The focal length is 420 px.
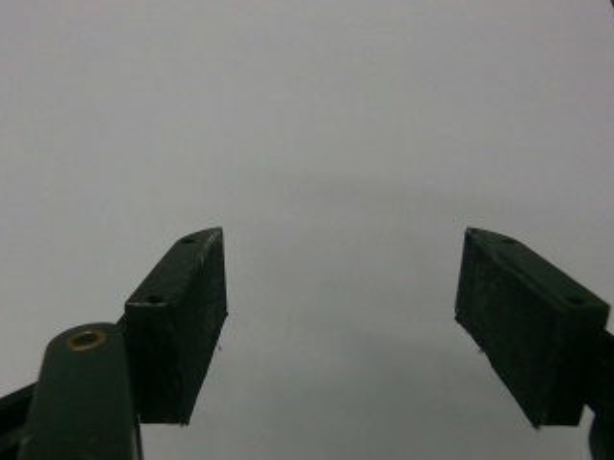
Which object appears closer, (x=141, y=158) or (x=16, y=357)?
(x=16, y=357)

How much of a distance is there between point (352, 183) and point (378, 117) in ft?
0.144

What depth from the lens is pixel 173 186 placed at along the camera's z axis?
17.0 centimetres

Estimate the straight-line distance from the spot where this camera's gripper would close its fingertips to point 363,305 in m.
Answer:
0.030

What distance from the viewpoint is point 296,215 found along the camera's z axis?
0.523 ft

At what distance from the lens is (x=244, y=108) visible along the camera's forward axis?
200 mm

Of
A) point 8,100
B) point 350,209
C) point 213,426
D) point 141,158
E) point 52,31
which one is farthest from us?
point 52,31

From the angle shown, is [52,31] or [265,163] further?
[52,31]

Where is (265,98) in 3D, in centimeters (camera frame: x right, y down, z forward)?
(-2.0, -6.4, 20.4)

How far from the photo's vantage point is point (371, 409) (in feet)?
0.383

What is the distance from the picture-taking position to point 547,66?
0.705 ft

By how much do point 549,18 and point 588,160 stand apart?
0.397 ft

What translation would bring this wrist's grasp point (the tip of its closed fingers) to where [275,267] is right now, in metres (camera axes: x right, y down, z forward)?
(-0.020, 0.005, 0.033)

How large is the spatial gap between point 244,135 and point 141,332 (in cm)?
13.5

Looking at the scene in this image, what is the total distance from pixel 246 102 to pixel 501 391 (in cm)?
16.2

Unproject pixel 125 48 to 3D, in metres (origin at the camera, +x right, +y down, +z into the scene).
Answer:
(-0.103, -0.103, 0.236)

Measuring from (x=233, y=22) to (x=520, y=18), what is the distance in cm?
17.1

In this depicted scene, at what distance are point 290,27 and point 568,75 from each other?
152 mm

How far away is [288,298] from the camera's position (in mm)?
138

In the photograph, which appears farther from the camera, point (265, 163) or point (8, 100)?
point (8, 100)

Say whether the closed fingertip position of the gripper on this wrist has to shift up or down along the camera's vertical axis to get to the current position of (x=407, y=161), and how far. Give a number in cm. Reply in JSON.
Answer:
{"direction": "up", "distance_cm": 3.7}

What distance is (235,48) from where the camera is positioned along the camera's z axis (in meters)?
0.233

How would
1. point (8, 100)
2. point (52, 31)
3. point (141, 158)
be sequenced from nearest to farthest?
point (141, 158), point (8, 100), point (52, 31)

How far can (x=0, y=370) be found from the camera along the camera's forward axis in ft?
0.412

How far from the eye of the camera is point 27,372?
12.5 centimetres

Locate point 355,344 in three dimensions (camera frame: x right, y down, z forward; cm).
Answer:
(1.5, 3.5, 12.8)

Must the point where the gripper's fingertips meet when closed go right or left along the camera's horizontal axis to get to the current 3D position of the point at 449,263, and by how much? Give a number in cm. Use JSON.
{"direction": "right", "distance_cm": 4.1}
